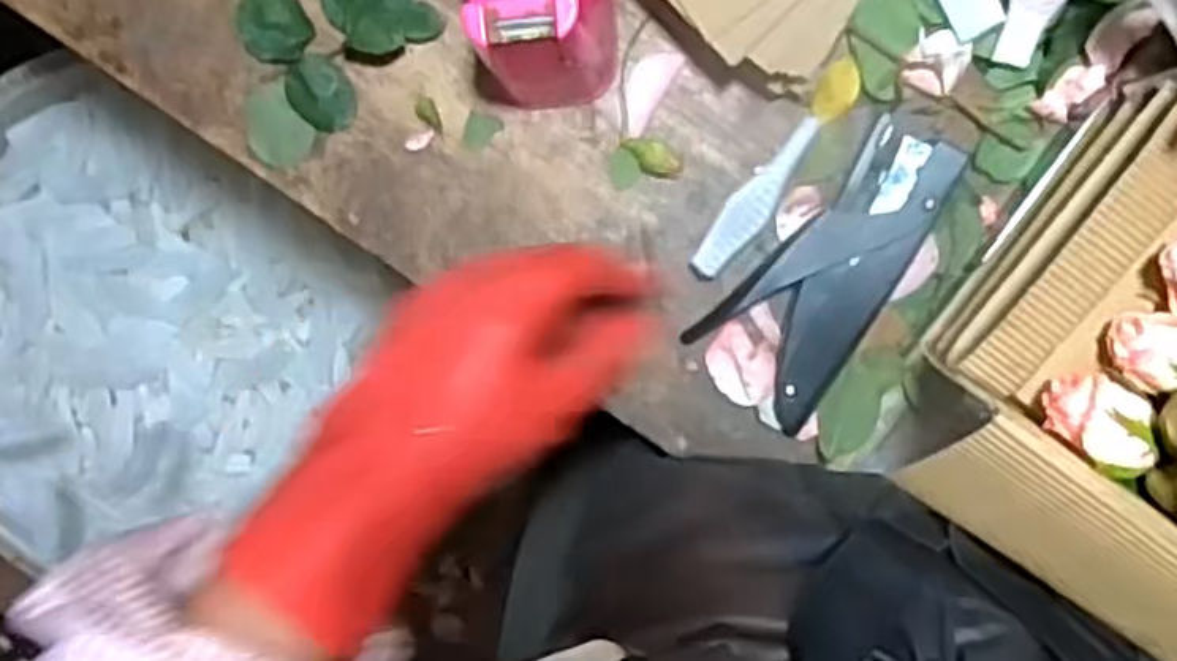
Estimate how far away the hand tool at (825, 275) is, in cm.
52.8
